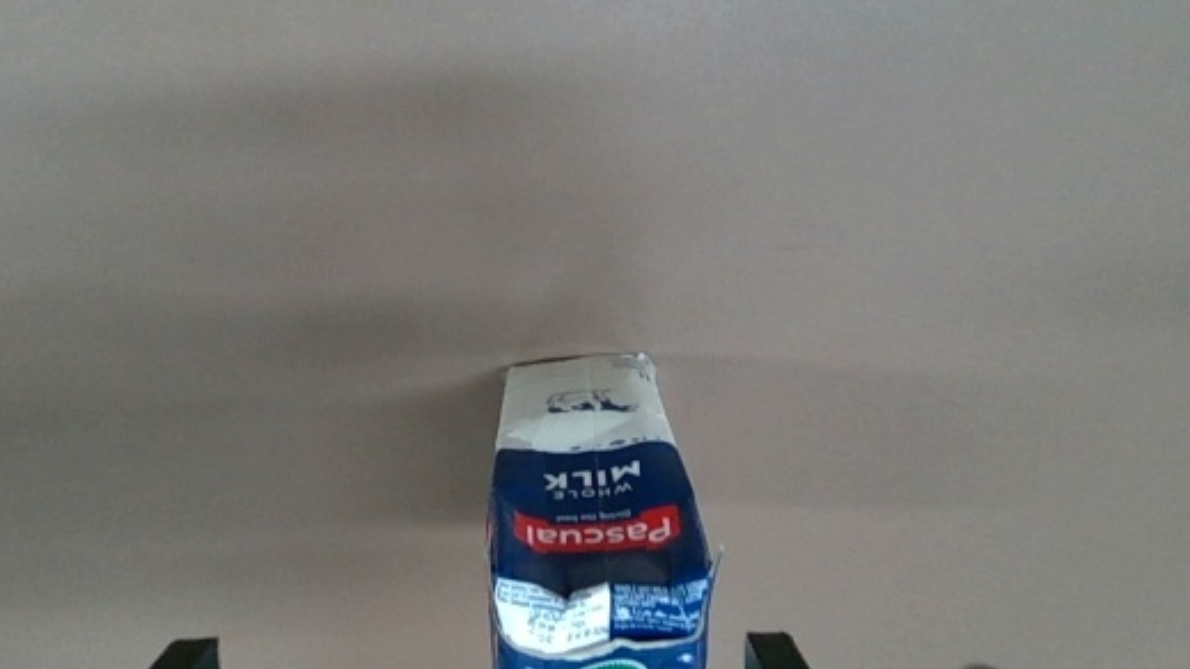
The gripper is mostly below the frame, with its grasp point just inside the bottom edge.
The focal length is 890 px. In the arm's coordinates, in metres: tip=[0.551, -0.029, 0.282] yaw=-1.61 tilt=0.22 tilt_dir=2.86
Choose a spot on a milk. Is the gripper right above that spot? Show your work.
Milk: pixel (595, 555)
Going straight down, the gripper lands at: (544, 257)
Offset right in the image ≈ 0.023 m
Offset up in the image ≈ -0.048 m
Image right, in the arm's axes = (cos(yaw), sin(yaw)) = (cos(-1.61), sin(-1.61)) = (-0.039, -0.999)
Image up, in the arm's axes = (-sin(yaw), cos(yaw)) = (0.999, -0.039)
Move = offset right × image right + offset up × image up = 0.023 × (-0.039, -0.999) + (-0.048) × (0.999, -0.039) = (-0.049, -0.021) m
Goal = tip + move = (0.551, -0.029) + (-0.049, -0.021) = (0.502, -0.050) m
Distance to move = √((-0.049)² + (-0.021)²) = 0.053 m
Lined up (within 0.02 m)? 0.053 ≥ 0.02, so no
